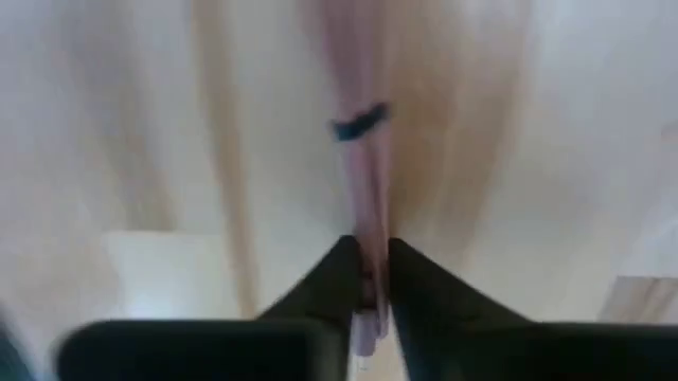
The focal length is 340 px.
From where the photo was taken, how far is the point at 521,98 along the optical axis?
0.093m

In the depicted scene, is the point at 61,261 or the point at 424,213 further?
the point at 61,261

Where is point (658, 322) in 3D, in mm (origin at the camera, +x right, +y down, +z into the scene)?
(116, 47, 126)

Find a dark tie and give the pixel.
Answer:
(360, 119)

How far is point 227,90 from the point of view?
3.69 inches

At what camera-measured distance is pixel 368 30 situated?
0.082m

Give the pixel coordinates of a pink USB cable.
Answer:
[360, 159]

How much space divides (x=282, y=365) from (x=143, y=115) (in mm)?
96

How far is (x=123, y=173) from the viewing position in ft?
0.376

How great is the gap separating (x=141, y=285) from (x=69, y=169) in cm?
5.2

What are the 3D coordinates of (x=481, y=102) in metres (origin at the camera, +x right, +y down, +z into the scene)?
(0.037, -0.024, 0.091)

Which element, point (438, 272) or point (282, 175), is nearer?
point (438, 272)

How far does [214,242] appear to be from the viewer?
125 mm

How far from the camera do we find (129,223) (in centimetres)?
12.4

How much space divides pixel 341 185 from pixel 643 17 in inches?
3.33

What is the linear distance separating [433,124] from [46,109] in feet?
0.386

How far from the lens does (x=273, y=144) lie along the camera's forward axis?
100mm

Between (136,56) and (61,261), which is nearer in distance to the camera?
(136,56)

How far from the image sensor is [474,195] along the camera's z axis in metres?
0.107
